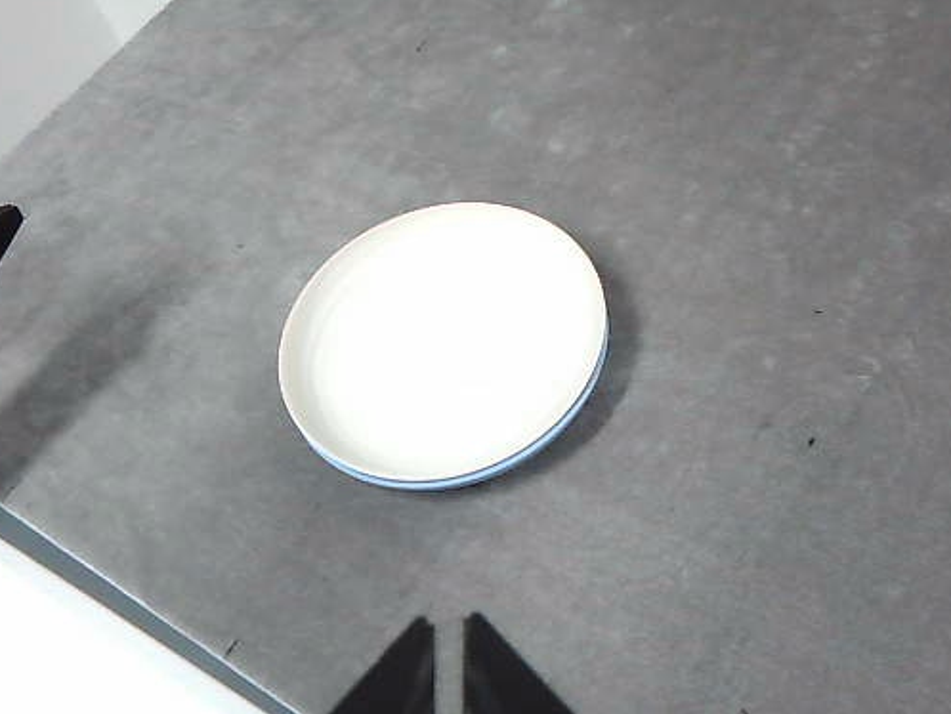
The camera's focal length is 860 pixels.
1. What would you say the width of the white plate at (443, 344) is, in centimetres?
19.9cm
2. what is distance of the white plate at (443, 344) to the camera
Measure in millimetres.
536mm
